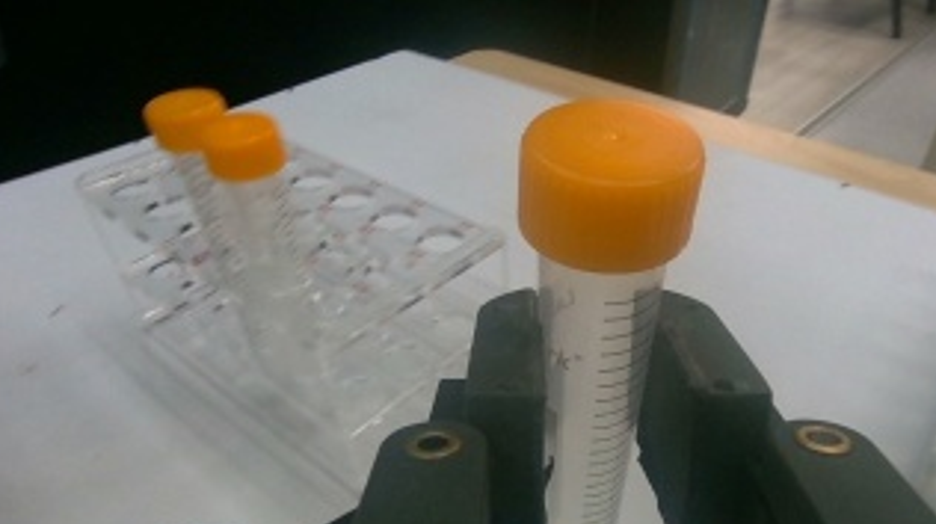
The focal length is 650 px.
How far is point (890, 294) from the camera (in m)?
0.32
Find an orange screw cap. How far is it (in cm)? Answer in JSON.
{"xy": [241, 140], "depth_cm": 16.7}
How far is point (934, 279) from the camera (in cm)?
33.2
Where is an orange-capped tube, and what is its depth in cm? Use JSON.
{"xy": [611, 158], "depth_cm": 6.2}
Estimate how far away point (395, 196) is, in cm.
24.7
